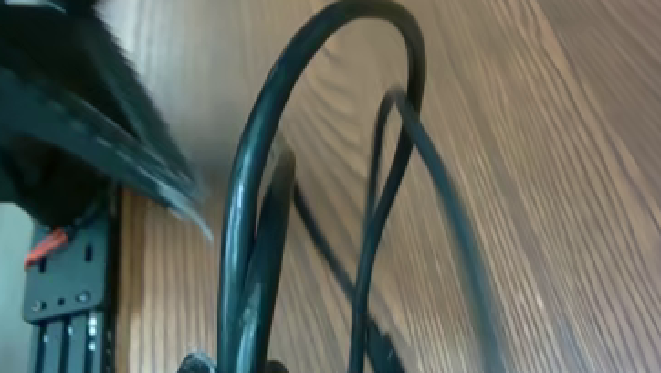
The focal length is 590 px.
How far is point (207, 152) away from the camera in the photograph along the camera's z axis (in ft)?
1.603

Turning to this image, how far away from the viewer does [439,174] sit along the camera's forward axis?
0.430 m

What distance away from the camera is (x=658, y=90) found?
1.407ft

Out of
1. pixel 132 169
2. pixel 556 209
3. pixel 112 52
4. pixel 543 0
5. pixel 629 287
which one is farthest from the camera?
pixel 543 0

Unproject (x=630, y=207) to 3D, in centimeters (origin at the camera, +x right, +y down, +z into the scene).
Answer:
(18.3, 1.3, 39.2)

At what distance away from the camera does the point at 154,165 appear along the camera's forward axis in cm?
15.5

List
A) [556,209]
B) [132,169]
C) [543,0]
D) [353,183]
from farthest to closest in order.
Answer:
[543,0], [353,183], [556,209], [132,169]

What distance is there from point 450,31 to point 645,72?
14.2 centimetres

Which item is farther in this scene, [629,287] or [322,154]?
[322,154]

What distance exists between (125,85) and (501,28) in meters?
0.383

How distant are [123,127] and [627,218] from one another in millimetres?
329

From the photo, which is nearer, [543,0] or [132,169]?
[132,169]

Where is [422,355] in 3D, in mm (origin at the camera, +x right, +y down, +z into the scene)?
(54, 102, 370)

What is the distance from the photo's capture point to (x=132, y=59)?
574mm

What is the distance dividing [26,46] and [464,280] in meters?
0.304

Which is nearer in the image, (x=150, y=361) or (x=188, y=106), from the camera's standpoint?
(x=150, y=361)

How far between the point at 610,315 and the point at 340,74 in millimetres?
265

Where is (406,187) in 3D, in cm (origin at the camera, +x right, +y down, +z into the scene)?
(5.2, 0.0, 43.1)

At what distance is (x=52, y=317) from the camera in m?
0.406

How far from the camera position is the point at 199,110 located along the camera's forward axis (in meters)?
0.516

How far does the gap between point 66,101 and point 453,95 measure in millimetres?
358

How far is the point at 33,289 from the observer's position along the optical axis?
1.379ft

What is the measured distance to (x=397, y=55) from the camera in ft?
1.627
